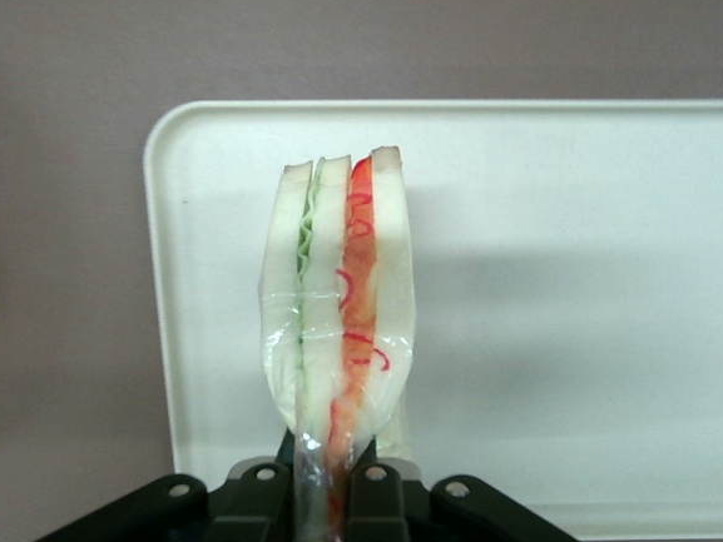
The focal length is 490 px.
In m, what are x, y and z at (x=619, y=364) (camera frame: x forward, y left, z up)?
(0.289, -0.157, -0.057)

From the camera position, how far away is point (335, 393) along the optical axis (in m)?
0.130

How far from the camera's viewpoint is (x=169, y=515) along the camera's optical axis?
101 millimetres

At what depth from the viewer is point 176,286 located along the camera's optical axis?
28.1 cm

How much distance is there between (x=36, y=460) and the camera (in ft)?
1.006

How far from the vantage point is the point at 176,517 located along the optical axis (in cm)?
10.2

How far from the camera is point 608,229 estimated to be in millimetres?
274

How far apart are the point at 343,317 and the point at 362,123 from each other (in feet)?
0.514

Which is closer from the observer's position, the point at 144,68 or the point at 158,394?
the point at 144,68

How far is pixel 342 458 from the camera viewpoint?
0.124 m

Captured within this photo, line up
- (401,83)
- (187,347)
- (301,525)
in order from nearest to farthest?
(301,525), (401,83), (187,347)

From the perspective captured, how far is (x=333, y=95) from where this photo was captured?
0.264 m

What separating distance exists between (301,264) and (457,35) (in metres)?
0.180

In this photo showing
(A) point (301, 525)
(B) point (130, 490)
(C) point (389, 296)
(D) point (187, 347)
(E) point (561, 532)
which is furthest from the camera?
(B) point (130, 490)

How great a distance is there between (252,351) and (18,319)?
140mm

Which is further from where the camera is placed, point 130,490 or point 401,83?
point 130,490

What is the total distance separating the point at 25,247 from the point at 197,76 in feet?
0.458

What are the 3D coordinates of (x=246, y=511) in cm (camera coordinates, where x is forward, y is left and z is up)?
(10.1, 2.4, -5.0)

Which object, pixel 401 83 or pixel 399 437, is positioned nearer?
pixel 399 437

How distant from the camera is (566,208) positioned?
0.272 meters

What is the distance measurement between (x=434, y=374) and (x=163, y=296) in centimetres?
16.3

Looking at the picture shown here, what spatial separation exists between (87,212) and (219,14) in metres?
0.131

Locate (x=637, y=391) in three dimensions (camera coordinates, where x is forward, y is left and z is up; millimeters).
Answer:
(292, -170, -74)
